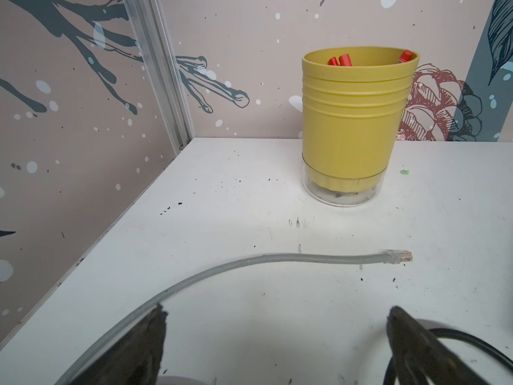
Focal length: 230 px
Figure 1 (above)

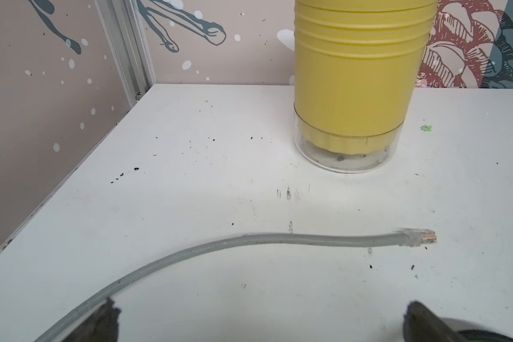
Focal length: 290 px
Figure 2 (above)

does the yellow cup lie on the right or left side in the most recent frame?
right
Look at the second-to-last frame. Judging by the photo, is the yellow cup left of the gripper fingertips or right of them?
right
